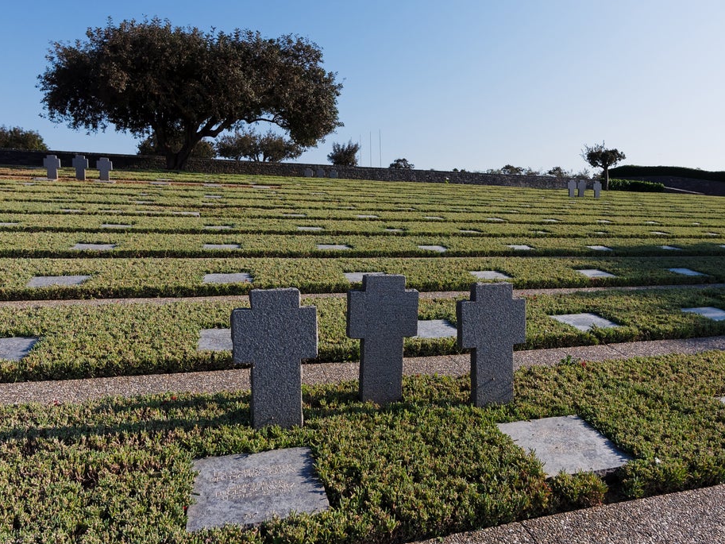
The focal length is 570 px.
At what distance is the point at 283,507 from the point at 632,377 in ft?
9.42

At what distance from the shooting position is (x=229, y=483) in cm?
284

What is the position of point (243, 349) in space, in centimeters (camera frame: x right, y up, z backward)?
(-65, -43, -323)

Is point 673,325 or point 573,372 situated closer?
point 573,372

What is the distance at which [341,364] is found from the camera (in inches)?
183

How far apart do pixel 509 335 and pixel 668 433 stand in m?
1.09

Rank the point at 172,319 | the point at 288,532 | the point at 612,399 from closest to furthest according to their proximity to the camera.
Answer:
the point at 288,532
the point at 612,399
the point at 172,319

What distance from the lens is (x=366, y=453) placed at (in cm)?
306

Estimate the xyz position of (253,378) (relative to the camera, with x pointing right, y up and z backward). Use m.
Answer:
(-0.61, -0.61, -3.34)

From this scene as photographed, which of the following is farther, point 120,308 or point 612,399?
point 120,308

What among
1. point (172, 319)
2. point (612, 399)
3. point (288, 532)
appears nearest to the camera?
point (288, 532)

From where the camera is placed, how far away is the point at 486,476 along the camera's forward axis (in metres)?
2.84

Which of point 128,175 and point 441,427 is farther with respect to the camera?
point 128,175

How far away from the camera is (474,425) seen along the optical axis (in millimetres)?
3411

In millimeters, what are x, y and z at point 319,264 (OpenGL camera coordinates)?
(-591, 100, -8200)

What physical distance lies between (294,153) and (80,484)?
53012 mm

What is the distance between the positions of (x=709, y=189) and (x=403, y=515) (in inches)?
1745

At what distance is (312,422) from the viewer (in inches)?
136

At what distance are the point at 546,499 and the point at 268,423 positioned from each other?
1604 mm

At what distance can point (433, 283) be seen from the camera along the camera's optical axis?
7324 mm

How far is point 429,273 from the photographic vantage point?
25.7 ft

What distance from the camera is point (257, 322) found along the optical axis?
3.24 meters

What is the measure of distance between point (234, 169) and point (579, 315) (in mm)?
28754
